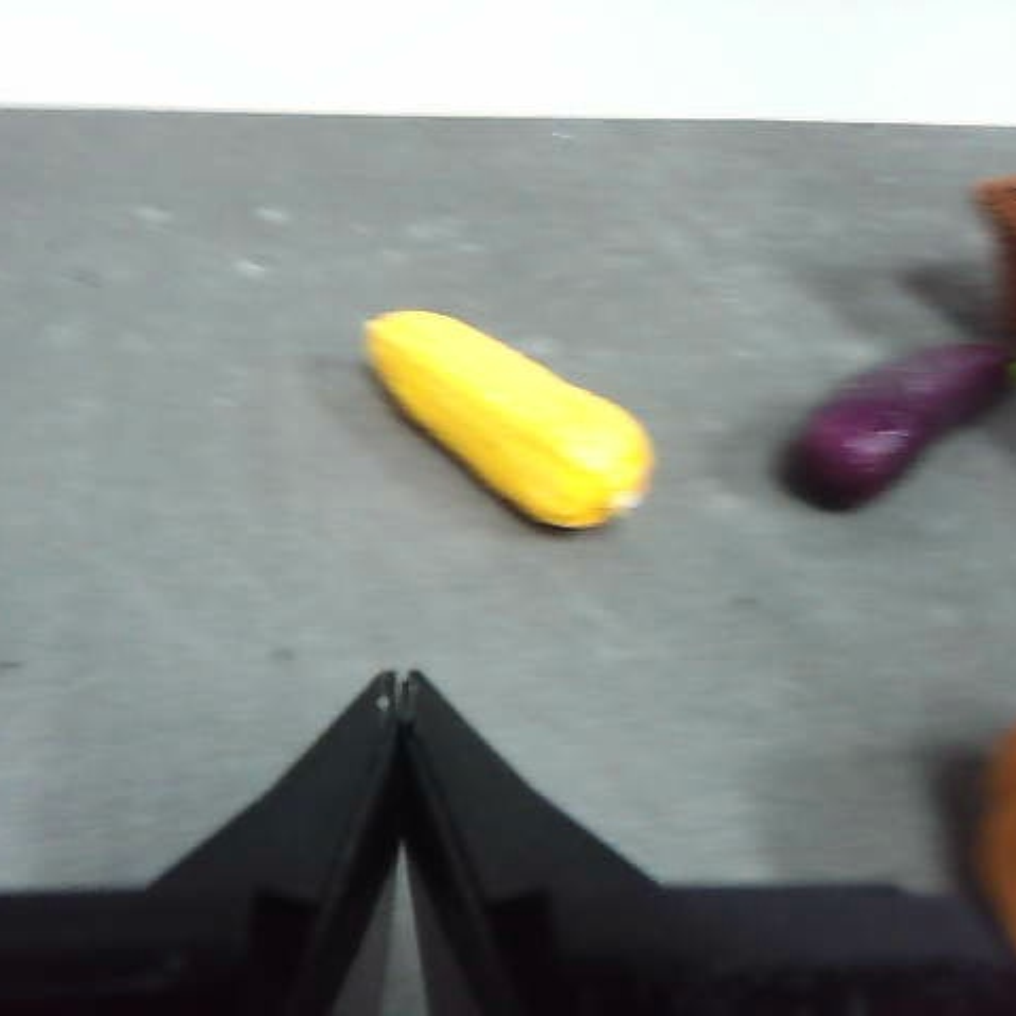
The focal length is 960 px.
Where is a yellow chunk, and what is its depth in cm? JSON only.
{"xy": [564, 454], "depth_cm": 30.0}
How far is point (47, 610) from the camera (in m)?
0.275
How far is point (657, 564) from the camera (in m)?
0.314
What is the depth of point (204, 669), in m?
0.262
